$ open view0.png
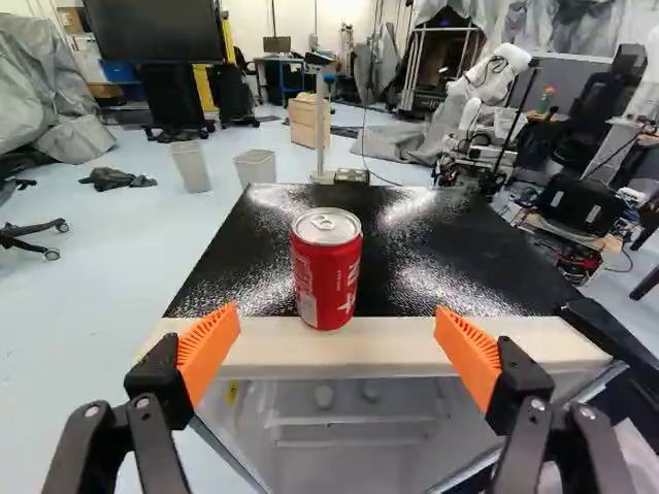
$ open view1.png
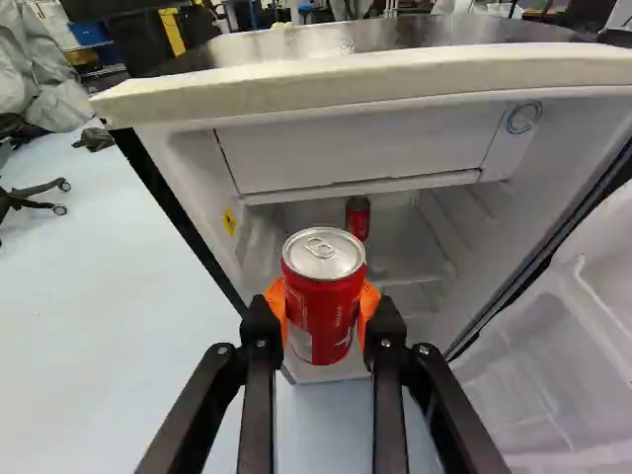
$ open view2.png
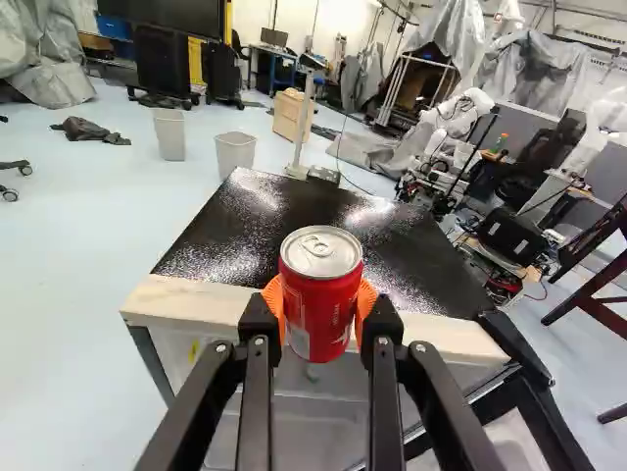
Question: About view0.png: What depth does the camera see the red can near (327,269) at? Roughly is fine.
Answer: 0.2 m

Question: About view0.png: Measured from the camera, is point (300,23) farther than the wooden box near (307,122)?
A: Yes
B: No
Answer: A

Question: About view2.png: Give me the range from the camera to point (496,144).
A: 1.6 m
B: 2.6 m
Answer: B

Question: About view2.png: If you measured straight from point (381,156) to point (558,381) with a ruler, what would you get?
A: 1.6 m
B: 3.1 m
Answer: B

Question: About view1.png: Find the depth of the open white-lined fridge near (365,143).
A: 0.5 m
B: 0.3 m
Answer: B

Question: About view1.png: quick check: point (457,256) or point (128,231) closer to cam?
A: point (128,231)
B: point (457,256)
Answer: B

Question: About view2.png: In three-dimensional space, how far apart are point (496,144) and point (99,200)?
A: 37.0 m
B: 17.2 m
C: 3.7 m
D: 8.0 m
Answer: C

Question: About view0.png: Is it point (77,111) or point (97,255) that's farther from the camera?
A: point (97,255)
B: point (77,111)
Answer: B

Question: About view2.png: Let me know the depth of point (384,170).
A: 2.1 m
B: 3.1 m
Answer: B

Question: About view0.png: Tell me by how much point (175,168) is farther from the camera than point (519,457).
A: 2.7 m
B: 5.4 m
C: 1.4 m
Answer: A

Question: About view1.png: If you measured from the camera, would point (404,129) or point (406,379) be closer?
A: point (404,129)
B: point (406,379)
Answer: B

